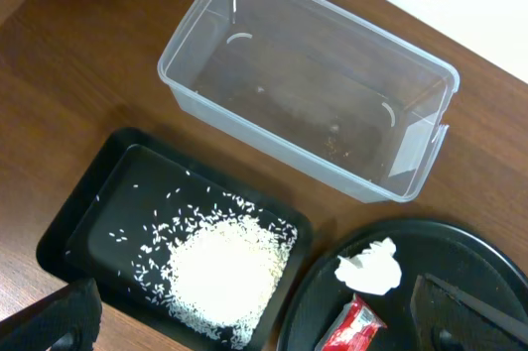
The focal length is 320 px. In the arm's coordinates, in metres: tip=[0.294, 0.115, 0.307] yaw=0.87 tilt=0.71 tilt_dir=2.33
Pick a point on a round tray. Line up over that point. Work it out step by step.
Round tray: pixel (442, 251)
Where the gripper would land: (233, 267)
Gap right in the picture ≈ 0.280 m
Gap up in the picture ≈ 0.023 m
Picture right, in the arm's axes = (cos(yaw), sin(yaw)) = (cos(0.87), sin(0.87)) = (0.645, 0.764)
Picture up, in the arm's axes = (-sin(yaw), cos(yaw)) = (-0.764, 0.645)
Move = gap right * picture right + gap up * picture up = 0.280 * (0.645, 0.764) + 0.023 * (-0.764, 0.645) = (0.163, 0.229) m
Target = tip + move = (0.294, 0.115) + (0.163, 0.229) = (0.457, 0.344) m
Length of the move = sqrt(0.163^2 + 0.229^2) = 0.281 m
Lined up already (within 0.02 m)? 0.281 >= 0.02, so no
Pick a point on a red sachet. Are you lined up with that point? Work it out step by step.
Red sachet: pixel (347, 338)
Where the gripper would land: (233, 267)
Gap right in the picture ≈ 0.139 m
Gap up in the picture ≈ -0.081 m
Picture right, in the arm's axes = (cos(yaw), sin(yaw)) = (cos(0.87), sin(0.87)) = (0.645, 0.764)
Picture up, in the arm's axes = (-sin(yaw), cos(yaw)) = (-0.764, 0.645)
Move = gap right * picture right + gap up * picture up = 0.139 * (0.645, 0.764) + (-0.081) * (-0.764, 0.645) = (0.152, 0.054) m
Target = tip + move = (0.294, 0.115) + (0.152, 0.054) = (0.446, 0.169) m
Length of the move = sqrt(0.152^2 + 0.054^2) = 0.161 m
Lined up (within 0.02 m)? 0.161 >= 0.02, so no
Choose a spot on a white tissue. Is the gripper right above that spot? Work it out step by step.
White tissue: pixel (369, 272)
Where the gripper would land: (233, 267)
Gap right in the picture ≈ 0.161 m
Gap up in the picture ≈ -0.003 m
Picture right, in the arm's axes = (cos(yaw), sin(yaw)) = (cos(0.87), sin(0.87)) = (0.645, 0.764)
Picture up, in the arm's axes = (-sin(yaw), cos(yaw)) = (-0.764, 0.645)
Move = gap right * picture right + gap up * picture up = 0.161 * (0.645, 0.764) + (-0.003) * (-0.764, 0.645) = (0.106, 0.121) m
Target = tip + move = (0.294, 0.115) + (0.106, 0.121) = (0.400, 0.236) m
Length of the move = sqrt(0.106^2 + 0.121^2) = 0.161 m
Lined up (within 0.02 m)? 0.161 >= 0.02, so no
